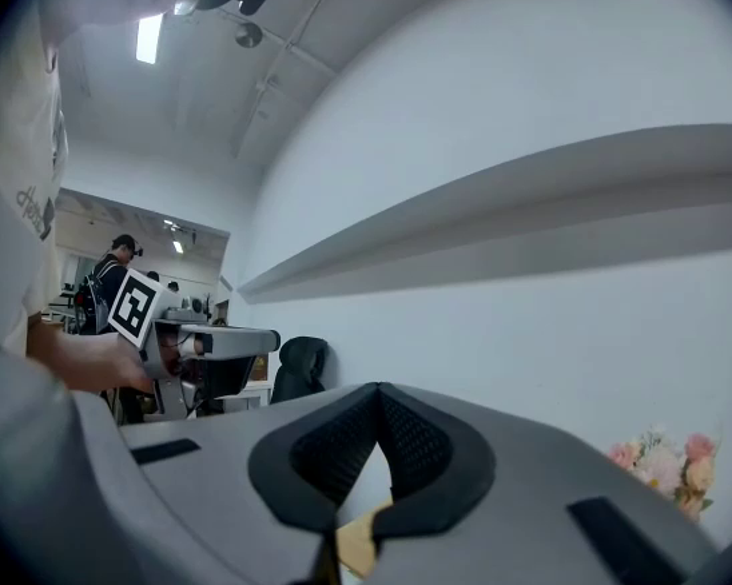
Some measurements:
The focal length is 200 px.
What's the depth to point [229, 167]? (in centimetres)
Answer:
That's 213.0 cm.
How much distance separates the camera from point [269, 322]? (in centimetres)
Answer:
149.6 cm or so.
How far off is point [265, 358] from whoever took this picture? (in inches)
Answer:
That's 54.8 in.
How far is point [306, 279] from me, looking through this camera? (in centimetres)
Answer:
About 109.5 cm from the camera.
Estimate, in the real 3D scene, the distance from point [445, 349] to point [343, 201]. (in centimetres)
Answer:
Best guess: 53.1 cm.
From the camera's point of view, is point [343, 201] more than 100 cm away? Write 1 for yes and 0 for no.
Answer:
0
